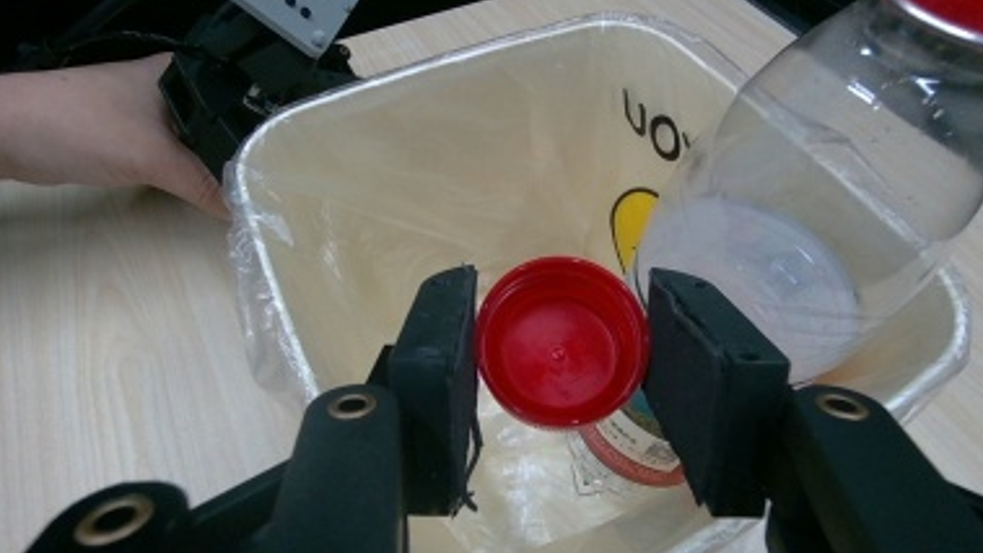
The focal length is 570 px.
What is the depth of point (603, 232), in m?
0.280
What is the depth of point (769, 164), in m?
0.112
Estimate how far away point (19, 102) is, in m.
0.247
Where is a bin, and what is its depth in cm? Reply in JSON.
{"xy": [273, 208], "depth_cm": 15.7}
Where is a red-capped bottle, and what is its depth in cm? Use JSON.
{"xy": [805, 188], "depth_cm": 10.9}
